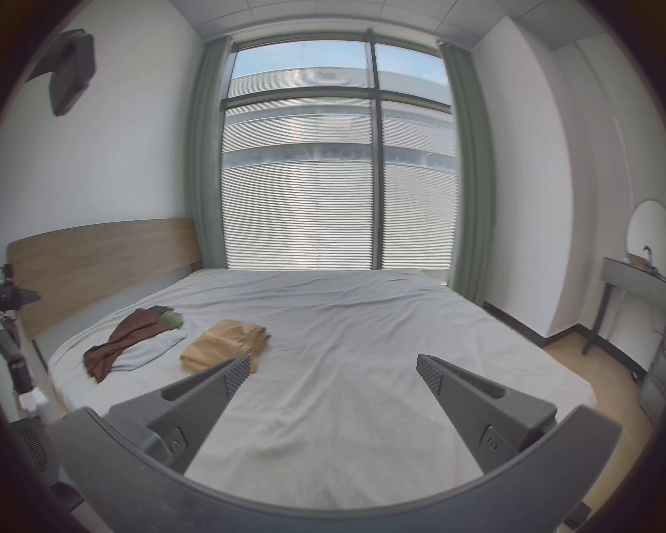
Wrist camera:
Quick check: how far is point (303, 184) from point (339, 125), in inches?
roughly 25.2 inches

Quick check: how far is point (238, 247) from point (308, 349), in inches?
roughly 53.3 inches

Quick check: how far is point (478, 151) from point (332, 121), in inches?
roughly 53.0 inches

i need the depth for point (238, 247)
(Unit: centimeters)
About 154.5 centimeters from the camera.

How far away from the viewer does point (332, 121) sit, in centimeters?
Point (332, 121) sits about 133.6 centimeters away.

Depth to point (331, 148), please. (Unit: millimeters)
It's 1395 millimeters away.

